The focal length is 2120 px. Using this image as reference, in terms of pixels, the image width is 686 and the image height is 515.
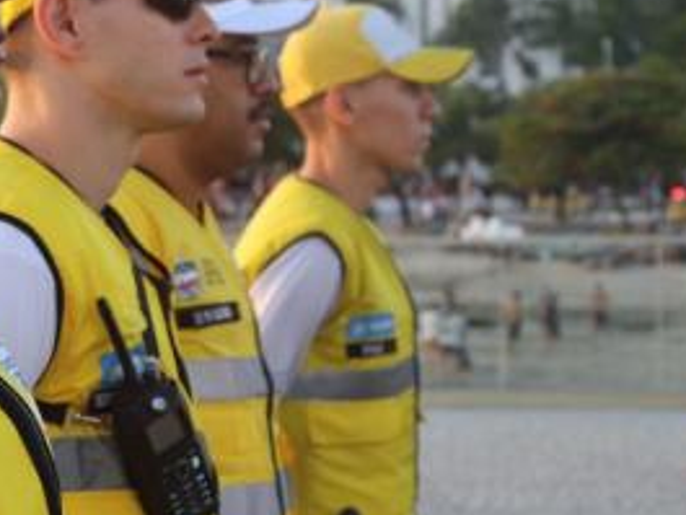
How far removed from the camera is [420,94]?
5870 millimetres

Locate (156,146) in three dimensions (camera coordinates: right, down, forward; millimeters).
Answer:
(-383, -229, 4355)

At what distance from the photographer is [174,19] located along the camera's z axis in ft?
12.5

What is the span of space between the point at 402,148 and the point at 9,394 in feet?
12.2

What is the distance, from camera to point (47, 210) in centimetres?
323

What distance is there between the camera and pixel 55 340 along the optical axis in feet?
10.3

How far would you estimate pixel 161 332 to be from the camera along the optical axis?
337 cm

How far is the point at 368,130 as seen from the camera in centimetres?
570

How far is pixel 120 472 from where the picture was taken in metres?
3.13

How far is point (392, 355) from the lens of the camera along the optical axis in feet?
16.6

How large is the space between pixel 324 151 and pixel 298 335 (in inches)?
32.6

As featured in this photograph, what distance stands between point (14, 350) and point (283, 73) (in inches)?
114

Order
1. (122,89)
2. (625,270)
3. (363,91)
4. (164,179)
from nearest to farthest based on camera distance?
(122,89)
(164,179)
(363,91)
(625,270)

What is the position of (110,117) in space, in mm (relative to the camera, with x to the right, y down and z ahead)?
(-405, -243, 3674)

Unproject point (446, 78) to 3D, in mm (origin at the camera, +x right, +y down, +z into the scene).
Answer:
(291, -504, 6016)

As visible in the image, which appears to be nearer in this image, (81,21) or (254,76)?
(81,21)

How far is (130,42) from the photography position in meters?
3.75

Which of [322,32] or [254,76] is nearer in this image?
[254,76]

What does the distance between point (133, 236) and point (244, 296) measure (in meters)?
0.27

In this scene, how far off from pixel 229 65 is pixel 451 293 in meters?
12.4

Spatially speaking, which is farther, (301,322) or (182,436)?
(301,322)

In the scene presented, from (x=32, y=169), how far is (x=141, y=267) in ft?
1.13

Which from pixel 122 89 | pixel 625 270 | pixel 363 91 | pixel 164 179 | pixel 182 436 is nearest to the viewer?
pixel 182 436
